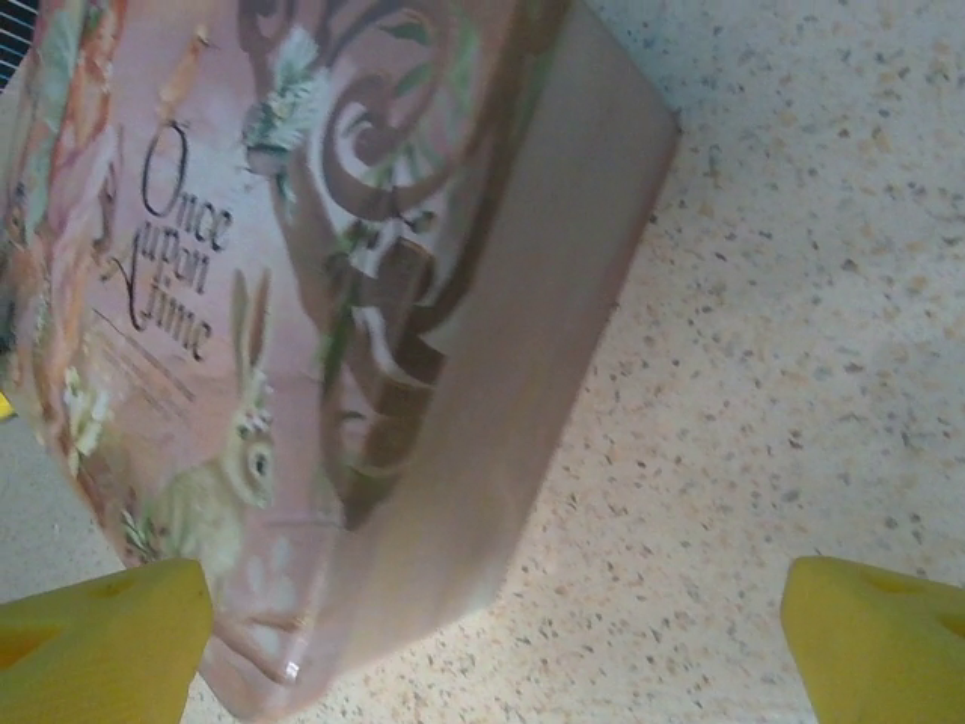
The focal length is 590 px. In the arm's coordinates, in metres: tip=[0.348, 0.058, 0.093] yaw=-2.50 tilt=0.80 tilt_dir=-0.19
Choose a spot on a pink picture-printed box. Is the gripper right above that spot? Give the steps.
Pink picture-printed box: at (320, 240)
Spot straight below the gripper: (670, 518)
Error right in the image ≈ -0.043 m
Error up in the image ≈ 0.065 m
Image right, in the arm's axes = (cos(yaw), sin(yaw)) = (cos(-2.50), sin(-2.50)) = (-0.801, -0.598)
Image up, in the arm's axes = (-sin(yaw), cos(yaw)) = (0.598, -0.801)
Move = error right × image right + error up × image up = -0.043 × (-0.801, -0.598) + 0.065 × (0.598, -0.801) = (0.073, -0.026) m
Target = tip + move = (0.348, 0.058) + (0.073, -0.026) = (0.421, 0.032) m
Length of the move = √(0.073² + (-0.026)²) = 0.077 m
Lined up (within 0.02 m)? 0.077 ≥ 0.02, so no
